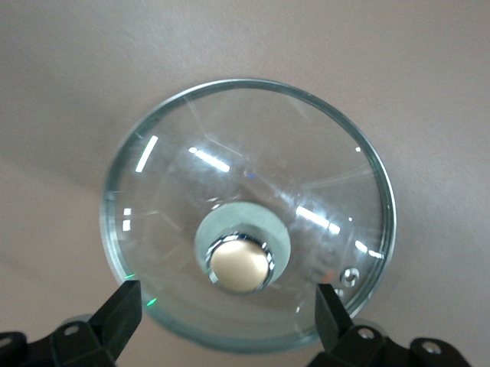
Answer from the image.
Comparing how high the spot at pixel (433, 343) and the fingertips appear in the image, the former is lower.
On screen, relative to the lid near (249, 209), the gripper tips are lower.
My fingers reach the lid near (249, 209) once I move 11 millimeters right, 44 millimeters up and 38 millimeters forward.
